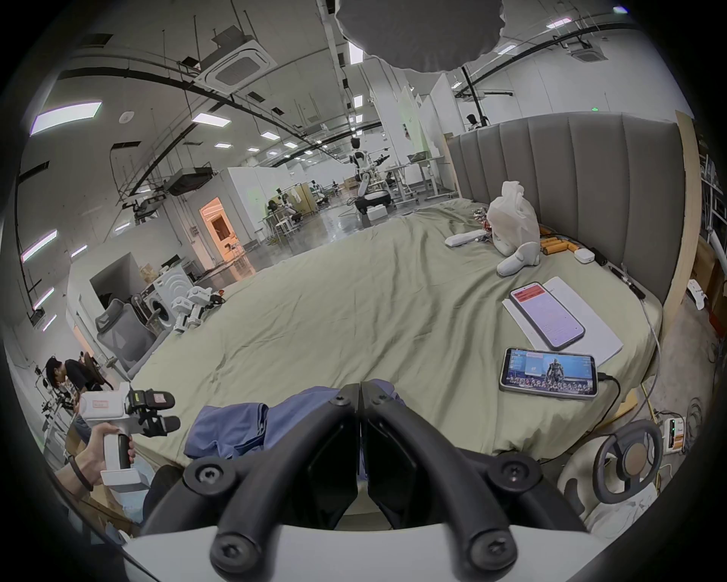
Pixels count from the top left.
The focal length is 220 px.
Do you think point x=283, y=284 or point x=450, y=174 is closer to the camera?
point x=283, y=284

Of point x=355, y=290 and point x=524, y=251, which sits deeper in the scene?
point x=355, y=290

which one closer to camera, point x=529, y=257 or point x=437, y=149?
point x=529, y=257

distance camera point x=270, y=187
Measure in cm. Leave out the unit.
644.0

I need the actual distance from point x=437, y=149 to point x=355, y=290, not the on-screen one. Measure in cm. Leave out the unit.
367.0

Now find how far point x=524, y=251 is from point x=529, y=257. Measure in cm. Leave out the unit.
1.9

